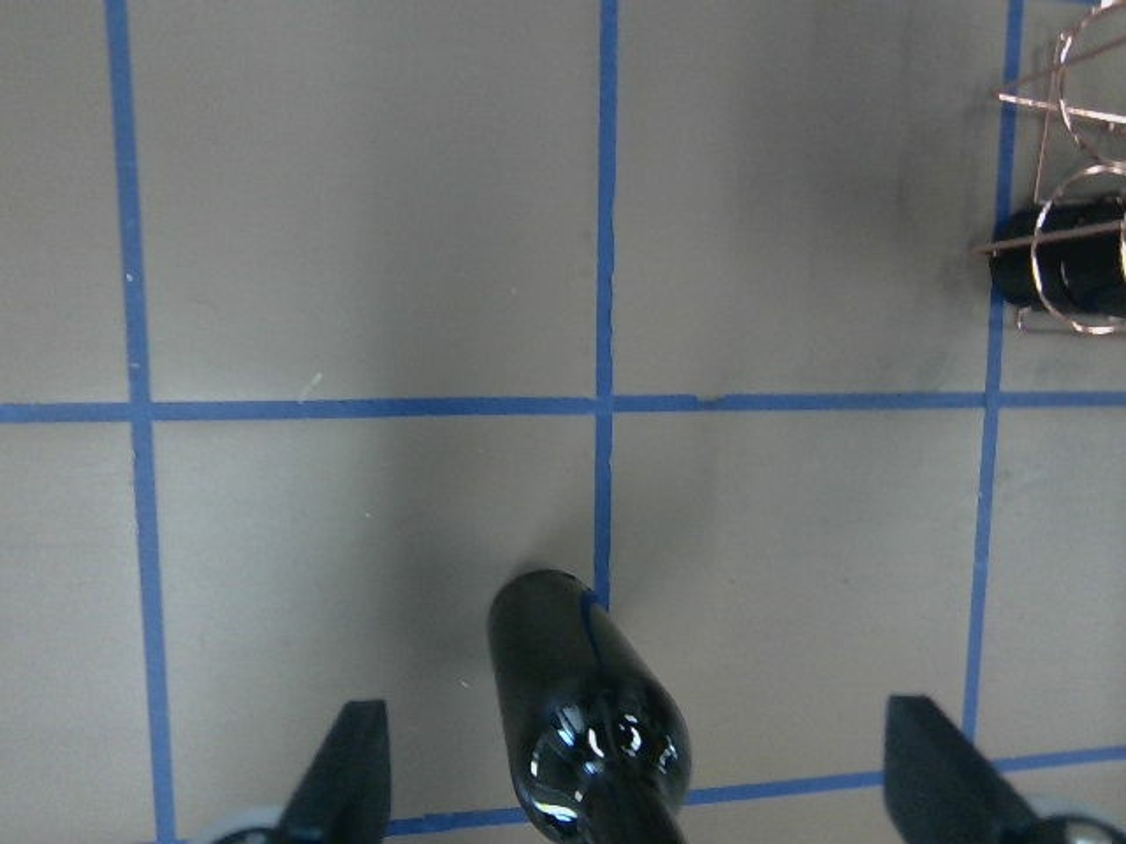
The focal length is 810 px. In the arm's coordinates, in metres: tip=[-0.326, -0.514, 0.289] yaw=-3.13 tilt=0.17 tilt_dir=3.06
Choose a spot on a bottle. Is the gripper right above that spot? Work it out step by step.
Bottle: at (595, 737)
Going straight down, the gripper lands at: (499, 465)
Gap right in the image ≈ 0.018 m
Gap up in the image ≈ -0.070 m
Image right, in the arm's axes = (cos(yaw), sin(yaw)) = (cos(-3.13), sin(-3.13)) = (-1.000, -0.012)
Image up, in the arm's axes = (-sin(yaw), cos(yaw)) = (0.012, -1.000)
Move = gap right × image right + gap up × image up = 0.018 × (-1.000, -0.012) + (-0.070) × (0.012, -1.000) = (-0.019, 0.070) m
Target = tip + move = (-0.326, -0.514) + (-0.019, 0.070) = (-0.345, -0.444) m
Distance to move = √((-0.019)² + 0.070²) = 0.073 m
Lined up (within 0.02 m)? 0.073 ≥ 0.02, so no
